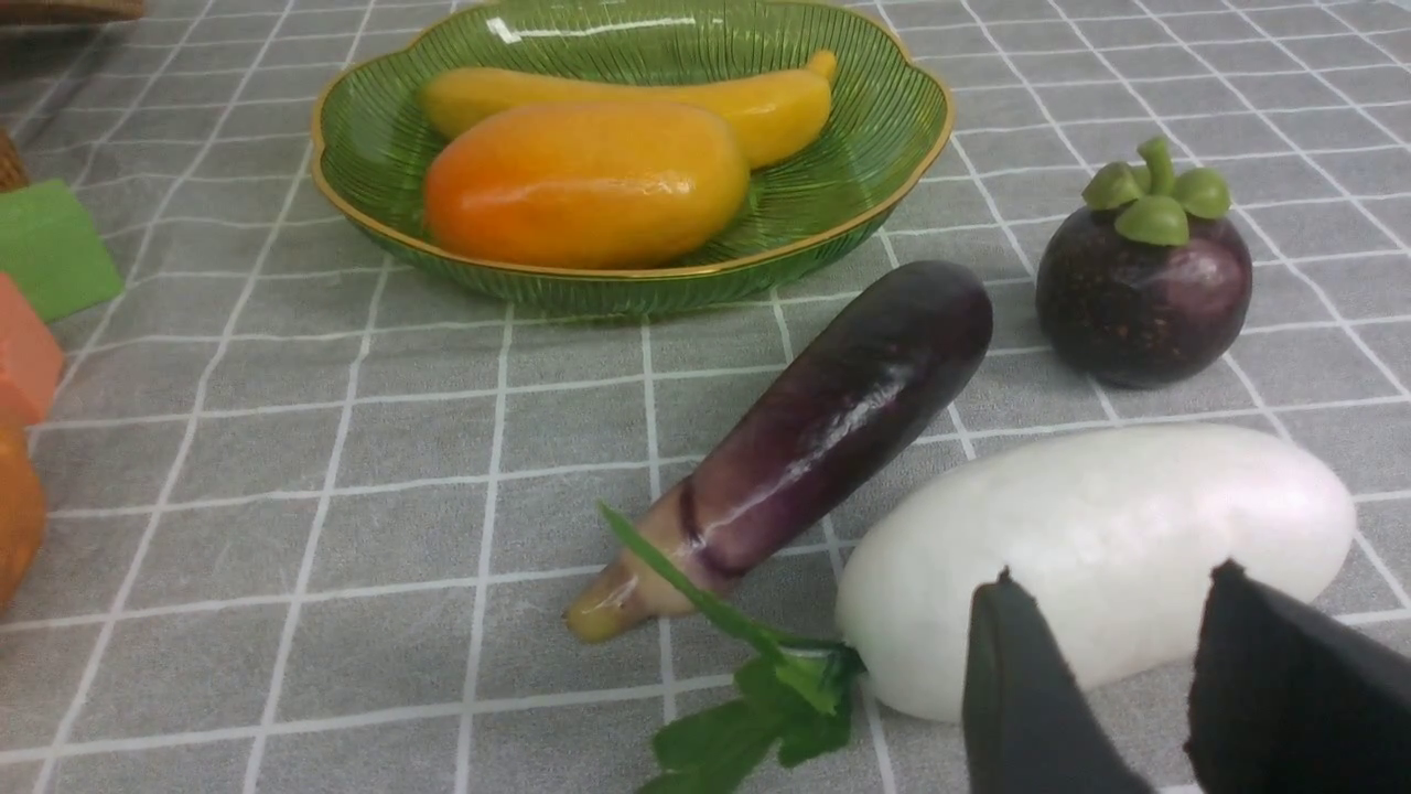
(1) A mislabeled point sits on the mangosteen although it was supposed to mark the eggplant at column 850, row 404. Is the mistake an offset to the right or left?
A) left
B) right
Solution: B) right
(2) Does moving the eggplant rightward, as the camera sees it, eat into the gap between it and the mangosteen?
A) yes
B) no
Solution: A) yes
